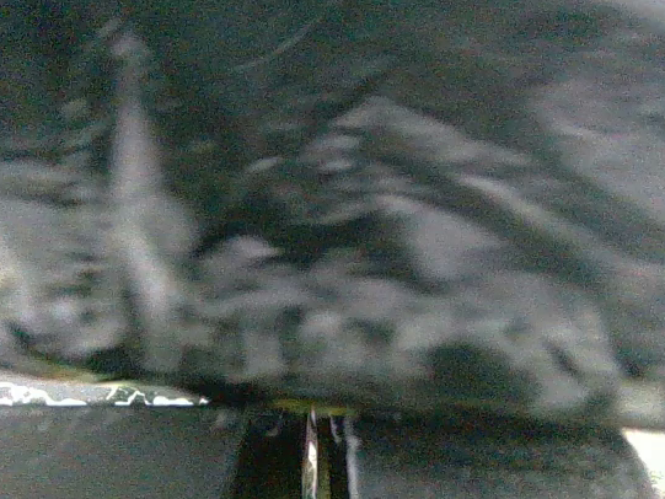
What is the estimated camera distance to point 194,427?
43mm

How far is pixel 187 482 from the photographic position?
4.1cm

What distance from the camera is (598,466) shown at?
0.032 meters

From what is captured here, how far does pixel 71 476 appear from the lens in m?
0.030

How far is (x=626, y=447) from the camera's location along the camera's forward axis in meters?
0.033

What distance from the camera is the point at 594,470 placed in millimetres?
32

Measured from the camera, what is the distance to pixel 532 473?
0.032 m

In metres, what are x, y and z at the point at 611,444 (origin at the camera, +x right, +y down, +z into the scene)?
(0.020, 0.014, 0.034)

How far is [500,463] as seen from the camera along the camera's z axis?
0.033 metres

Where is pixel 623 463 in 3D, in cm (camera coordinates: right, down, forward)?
(2.0, 1.5, 3.2)

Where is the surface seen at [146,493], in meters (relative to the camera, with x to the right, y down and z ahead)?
(-0.014, 0.019, 0.036)

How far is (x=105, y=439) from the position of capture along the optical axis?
0.106ft
